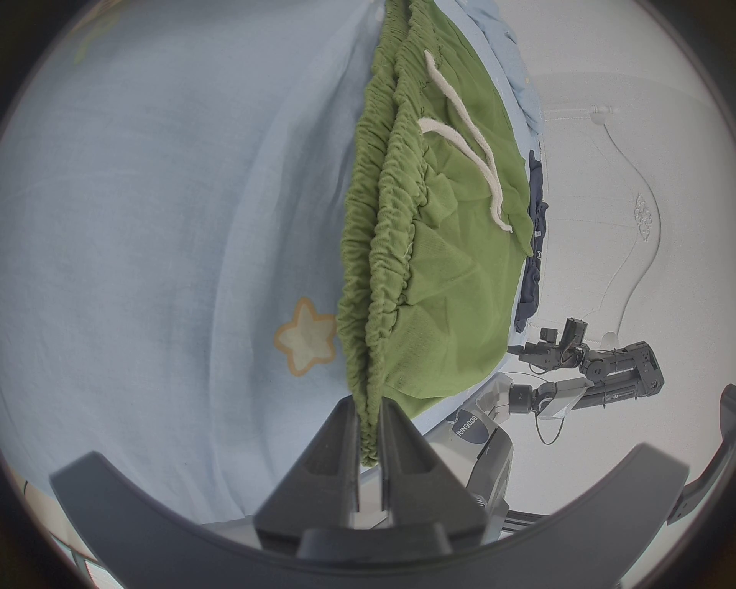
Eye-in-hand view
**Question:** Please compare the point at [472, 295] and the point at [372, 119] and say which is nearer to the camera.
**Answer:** the point at [372, 119]

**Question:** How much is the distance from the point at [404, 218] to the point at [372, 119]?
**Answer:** around 52 millimetres

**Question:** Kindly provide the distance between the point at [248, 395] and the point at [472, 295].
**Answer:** around 156 millimetres

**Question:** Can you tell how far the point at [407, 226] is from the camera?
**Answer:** around 86 millimetres

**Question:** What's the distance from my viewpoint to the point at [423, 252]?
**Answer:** around 95 millimetres

